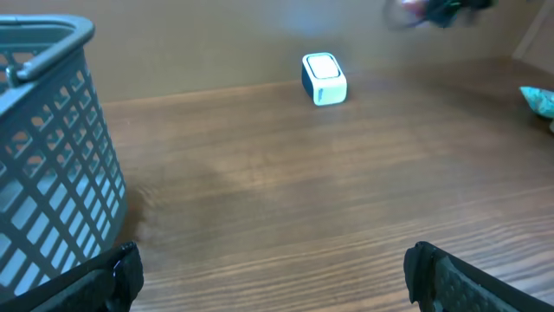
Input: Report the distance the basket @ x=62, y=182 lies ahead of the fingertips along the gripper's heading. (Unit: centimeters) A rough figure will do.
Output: 17
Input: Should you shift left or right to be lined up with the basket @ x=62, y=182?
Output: left
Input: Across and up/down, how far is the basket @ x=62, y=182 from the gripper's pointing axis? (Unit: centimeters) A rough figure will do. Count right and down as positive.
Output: (-21, 7)
